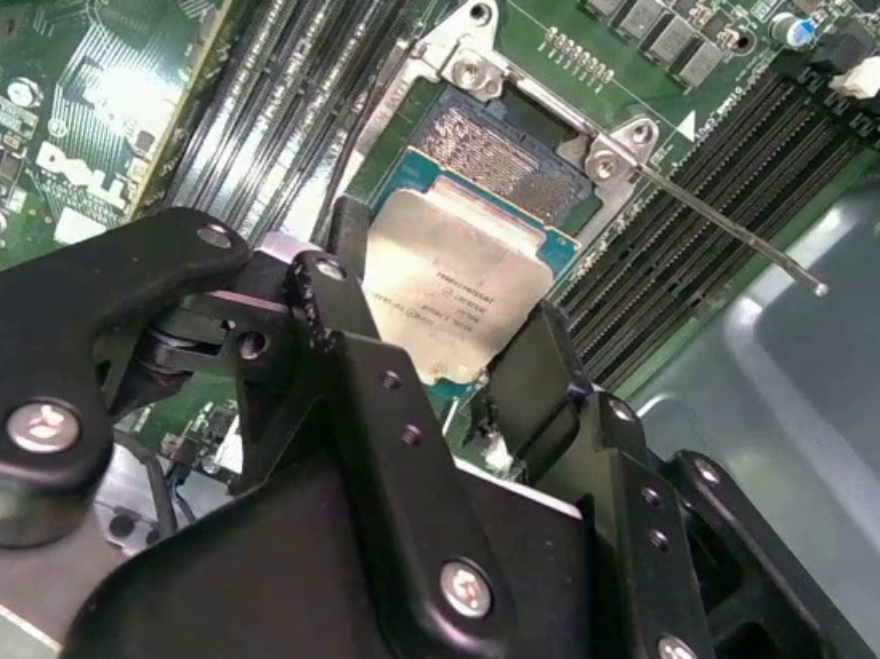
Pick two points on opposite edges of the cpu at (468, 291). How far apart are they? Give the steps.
Real span: about 4.2 cm
Edge pixels: (368, 235), (523, 323)
Span in pixels = sqrt((523 - 368)^2 + (323 - 235)^2) = 178 px
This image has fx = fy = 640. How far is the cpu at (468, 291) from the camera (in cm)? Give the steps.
Distance from the camera = focal length * real span / span in pixels = 640 * 4.2 / 178 = 15.1 cm
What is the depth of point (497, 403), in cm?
14.8
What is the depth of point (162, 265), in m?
0.091
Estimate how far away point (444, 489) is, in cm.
7.2
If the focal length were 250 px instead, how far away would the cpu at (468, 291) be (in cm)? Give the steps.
Distance from the camera = focal length * real span / span in pixels = 250 * 4.2 / 178 = 5.9 cm
